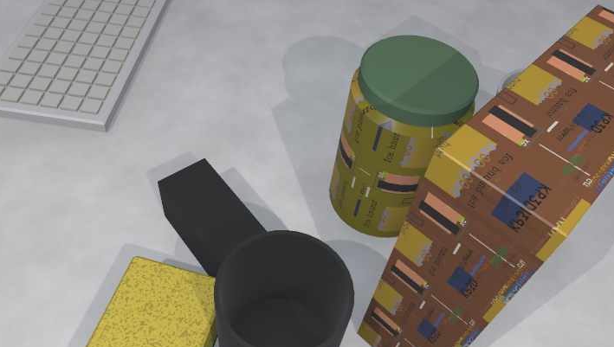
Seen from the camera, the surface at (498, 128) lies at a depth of 242 mm.
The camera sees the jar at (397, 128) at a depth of 347 mm.
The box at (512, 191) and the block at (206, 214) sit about 234 mm from each other.
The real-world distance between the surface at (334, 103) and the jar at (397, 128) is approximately 206 mm.
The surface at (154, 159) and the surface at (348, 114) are 197 mm apart.
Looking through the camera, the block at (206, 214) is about 390 mm away.
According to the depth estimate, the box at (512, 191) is 219 mm from the camera.
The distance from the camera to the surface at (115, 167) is 468 mm.
